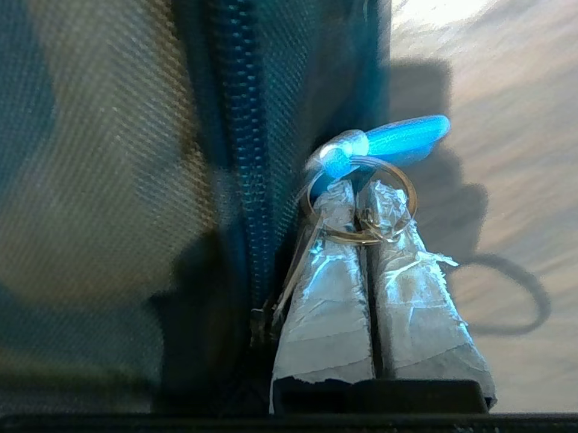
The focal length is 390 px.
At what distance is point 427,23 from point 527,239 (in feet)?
0.44

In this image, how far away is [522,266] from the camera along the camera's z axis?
22.5 centimetres

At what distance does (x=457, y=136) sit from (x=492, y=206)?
4.7 centimetres

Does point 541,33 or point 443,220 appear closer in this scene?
point 541,33

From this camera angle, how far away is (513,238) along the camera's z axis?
0.22 m

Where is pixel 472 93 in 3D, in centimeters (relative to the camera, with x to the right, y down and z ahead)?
(9.6, -6.4, 19.4)

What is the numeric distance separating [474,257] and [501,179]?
0.05m

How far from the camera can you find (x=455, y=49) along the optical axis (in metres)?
0.19

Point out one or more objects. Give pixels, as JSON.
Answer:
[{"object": "zipper track", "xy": [242, 150]}]

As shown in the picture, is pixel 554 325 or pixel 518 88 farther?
pixel 554 325

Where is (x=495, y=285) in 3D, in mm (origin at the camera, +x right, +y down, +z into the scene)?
(132, 45, 236)

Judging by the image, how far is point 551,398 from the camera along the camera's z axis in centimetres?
26.0

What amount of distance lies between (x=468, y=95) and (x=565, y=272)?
124mm

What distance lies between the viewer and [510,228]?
0.22 meters

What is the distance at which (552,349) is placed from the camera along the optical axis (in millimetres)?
243

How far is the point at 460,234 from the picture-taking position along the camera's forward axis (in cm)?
22.8

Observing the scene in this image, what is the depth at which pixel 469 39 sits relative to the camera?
0.605 feet
